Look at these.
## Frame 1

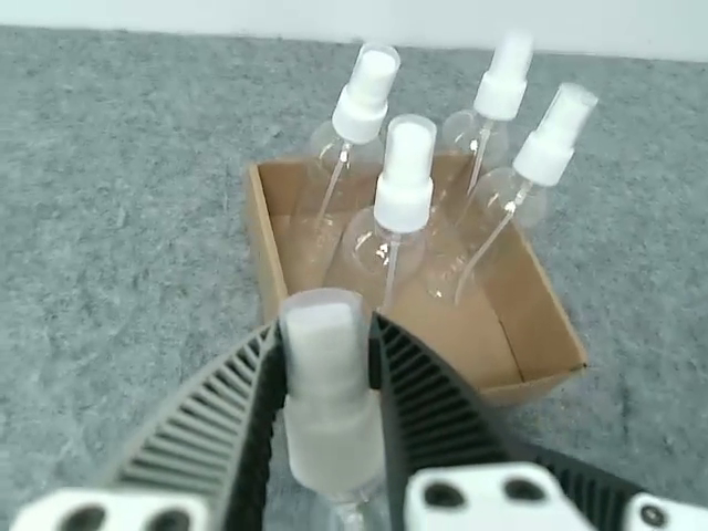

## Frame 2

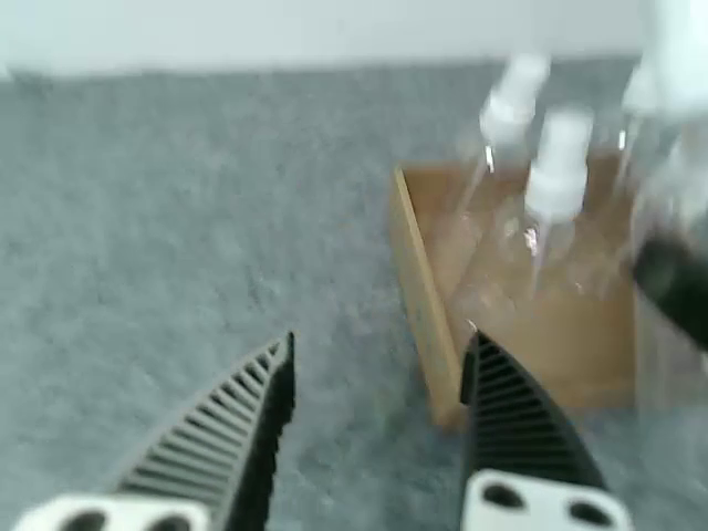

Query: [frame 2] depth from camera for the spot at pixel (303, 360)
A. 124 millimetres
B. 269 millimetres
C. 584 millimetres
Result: B
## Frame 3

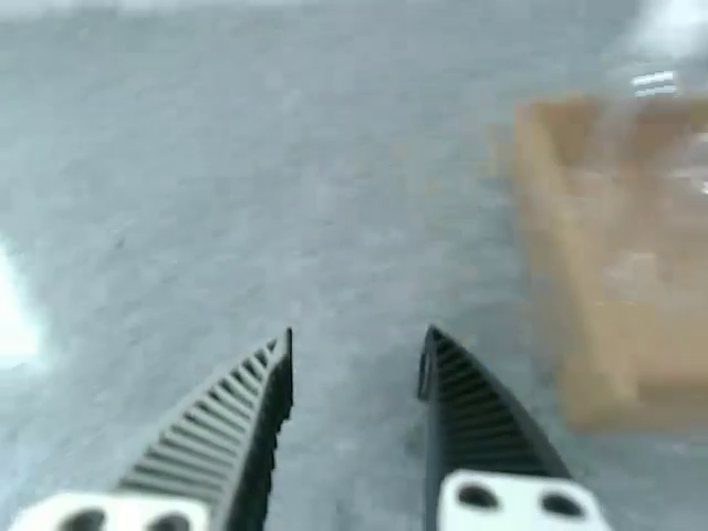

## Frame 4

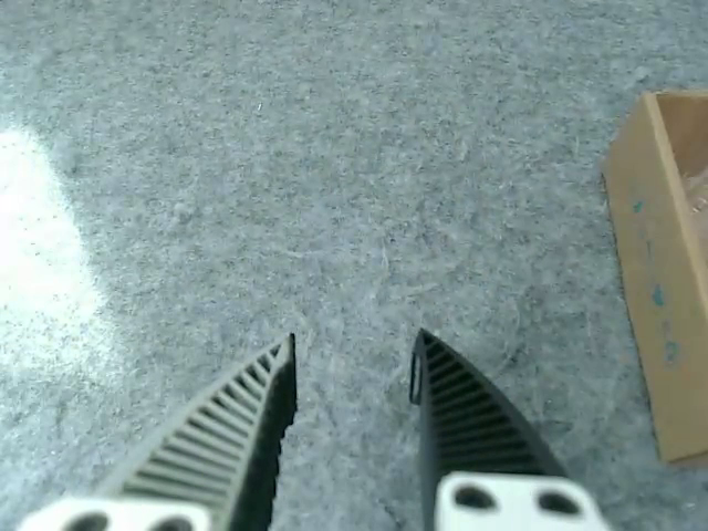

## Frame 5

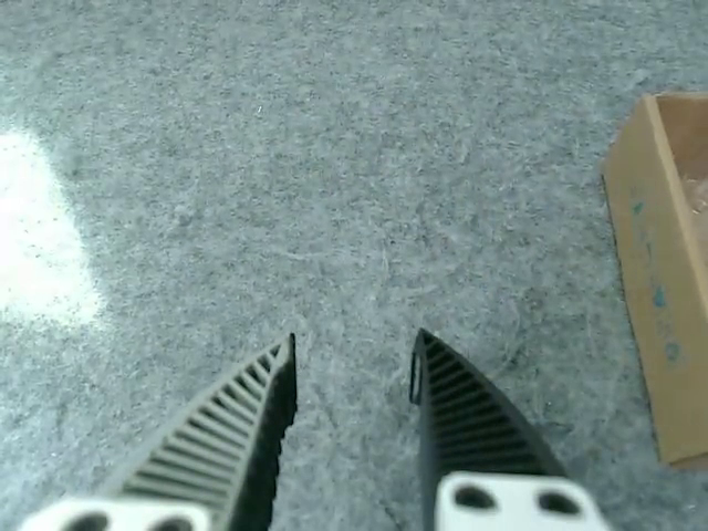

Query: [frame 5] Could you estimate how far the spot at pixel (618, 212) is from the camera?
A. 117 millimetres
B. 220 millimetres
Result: B
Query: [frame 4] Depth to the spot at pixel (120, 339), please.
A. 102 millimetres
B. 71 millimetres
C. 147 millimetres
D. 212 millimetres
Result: D
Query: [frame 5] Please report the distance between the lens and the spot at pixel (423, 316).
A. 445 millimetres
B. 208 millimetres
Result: B
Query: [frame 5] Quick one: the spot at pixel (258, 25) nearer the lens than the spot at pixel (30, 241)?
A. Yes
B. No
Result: B
